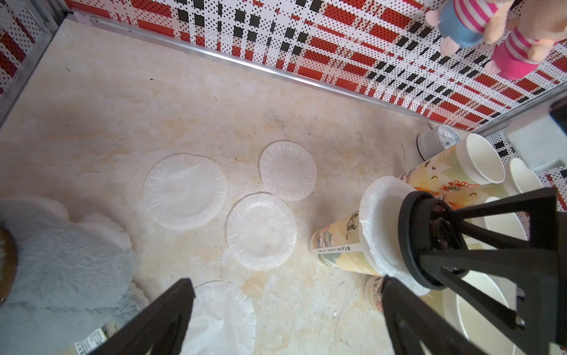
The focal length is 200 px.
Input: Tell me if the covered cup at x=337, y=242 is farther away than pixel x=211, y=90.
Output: No.
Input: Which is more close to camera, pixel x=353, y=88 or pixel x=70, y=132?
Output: Pixel x=70, y=132.
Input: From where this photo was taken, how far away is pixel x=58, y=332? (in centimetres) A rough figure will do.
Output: 17 cm.
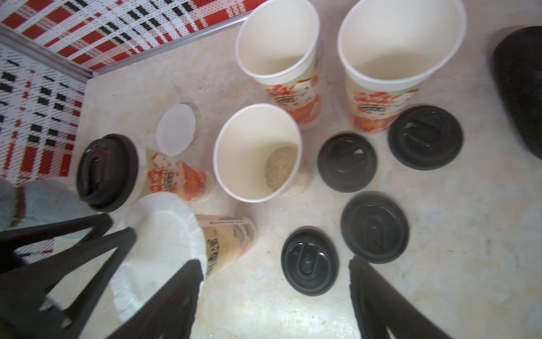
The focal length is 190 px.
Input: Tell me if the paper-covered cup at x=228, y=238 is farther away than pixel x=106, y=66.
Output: No.
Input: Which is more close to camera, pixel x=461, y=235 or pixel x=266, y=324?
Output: Pixel x=461, y=235.
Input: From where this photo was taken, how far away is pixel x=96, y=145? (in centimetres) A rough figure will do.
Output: 23 cm.
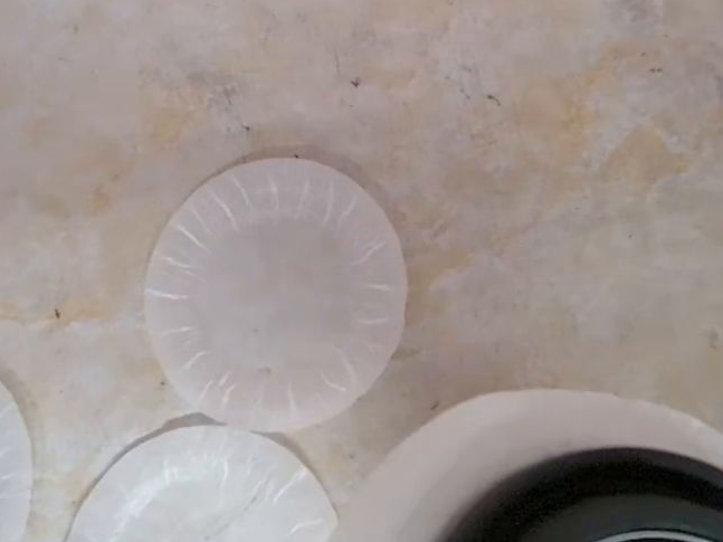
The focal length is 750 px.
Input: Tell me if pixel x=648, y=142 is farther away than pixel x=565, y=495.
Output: Yes.
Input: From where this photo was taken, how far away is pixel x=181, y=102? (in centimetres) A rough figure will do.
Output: 37 cm.
